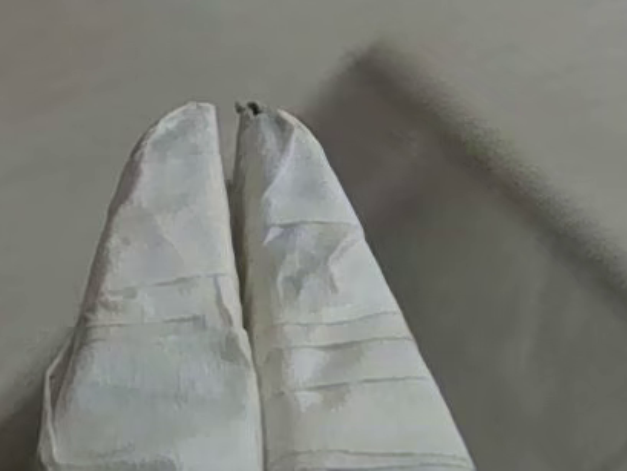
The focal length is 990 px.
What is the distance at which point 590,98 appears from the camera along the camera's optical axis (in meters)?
0.35

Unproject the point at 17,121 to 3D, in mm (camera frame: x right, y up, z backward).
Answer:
(-107, 41, -345)

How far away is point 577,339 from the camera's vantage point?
1.120ft

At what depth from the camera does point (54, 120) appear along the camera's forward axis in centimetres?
34.5

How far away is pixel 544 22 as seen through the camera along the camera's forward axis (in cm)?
35.0

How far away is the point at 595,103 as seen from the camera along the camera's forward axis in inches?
13.69

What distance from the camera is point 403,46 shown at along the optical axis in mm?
350

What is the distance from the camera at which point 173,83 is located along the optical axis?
346 mm

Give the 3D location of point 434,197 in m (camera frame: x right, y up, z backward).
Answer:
(0.039, 0.013, -0.346)

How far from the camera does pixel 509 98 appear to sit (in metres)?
0.35

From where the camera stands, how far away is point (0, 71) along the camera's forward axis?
1.138ft
